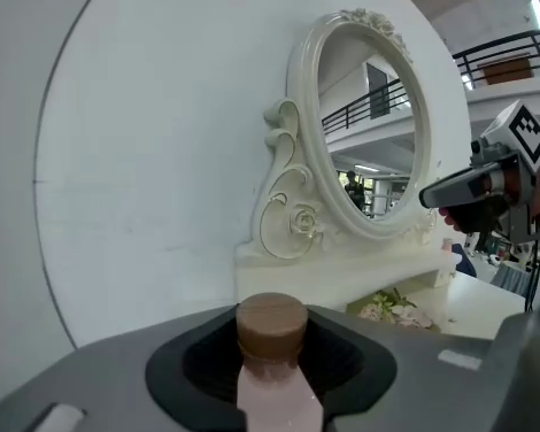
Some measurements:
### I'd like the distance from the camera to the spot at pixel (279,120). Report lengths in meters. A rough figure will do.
0.30

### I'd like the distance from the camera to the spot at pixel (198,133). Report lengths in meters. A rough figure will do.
0.29

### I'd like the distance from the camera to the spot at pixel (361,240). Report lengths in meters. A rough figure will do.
0.39

